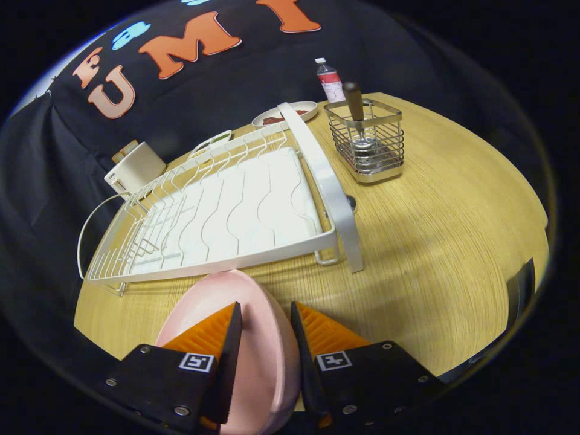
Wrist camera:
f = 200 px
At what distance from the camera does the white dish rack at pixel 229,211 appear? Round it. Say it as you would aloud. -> twenty-nine centimetres
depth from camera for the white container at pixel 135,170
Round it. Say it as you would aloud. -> forty-five centimetres
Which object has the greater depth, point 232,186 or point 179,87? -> point 179,87
